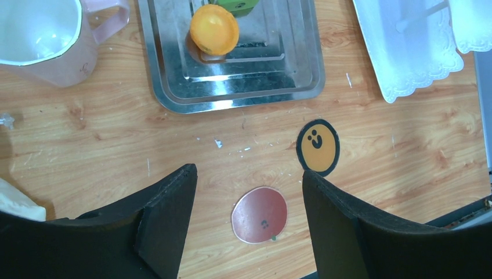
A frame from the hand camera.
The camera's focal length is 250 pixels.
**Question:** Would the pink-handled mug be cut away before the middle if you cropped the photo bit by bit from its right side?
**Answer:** no

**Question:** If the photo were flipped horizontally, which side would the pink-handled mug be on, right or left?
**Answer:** right

